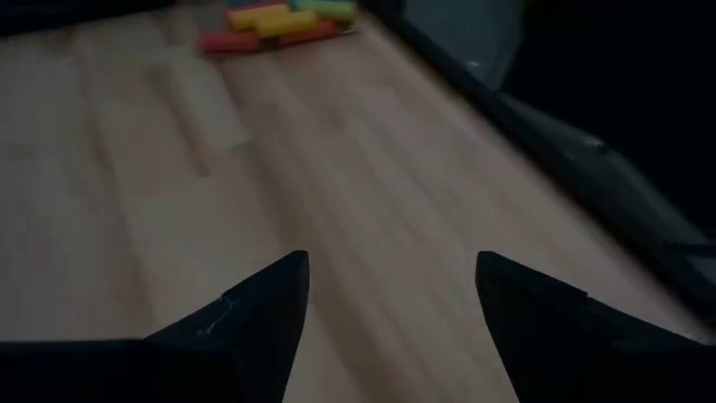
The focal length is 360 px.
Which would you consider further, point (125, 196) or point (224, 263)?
point (125, 196)

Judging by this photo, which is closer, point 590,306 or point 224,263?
point 590,306

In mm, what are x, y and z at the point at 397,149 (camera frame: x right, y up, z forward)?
(40, 58, 393)

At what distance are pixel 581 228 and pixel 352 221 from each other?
22.1cm

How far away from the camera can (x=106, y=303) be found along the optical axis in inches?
10.92

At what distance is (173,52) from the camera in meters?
0.46

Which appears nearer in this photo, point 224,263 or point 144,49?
point 224,263

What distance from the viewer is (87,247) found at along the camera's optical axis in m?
0.30

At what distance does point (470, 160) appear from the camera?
1.285 ft

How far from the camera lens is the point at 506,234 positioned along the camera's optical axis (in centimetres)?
34.1

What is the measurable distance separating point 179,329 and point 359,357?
0.749ft

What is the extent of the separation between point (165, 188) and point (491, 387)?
1.068 ft

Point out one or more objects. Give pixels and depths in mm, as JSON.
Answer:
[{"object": "long bars", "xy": [274, 22], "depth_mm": 463}]

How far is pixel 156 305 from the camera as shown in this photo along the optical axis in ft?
0.92

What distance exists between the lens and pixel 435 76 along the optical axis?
0.47m

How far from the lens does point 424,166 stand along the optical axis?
0.38m

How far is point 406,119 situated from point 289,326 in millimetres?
365

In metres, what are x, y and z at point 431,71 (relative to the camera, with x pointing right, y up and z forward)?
(0.092, 0.174, 0.479)
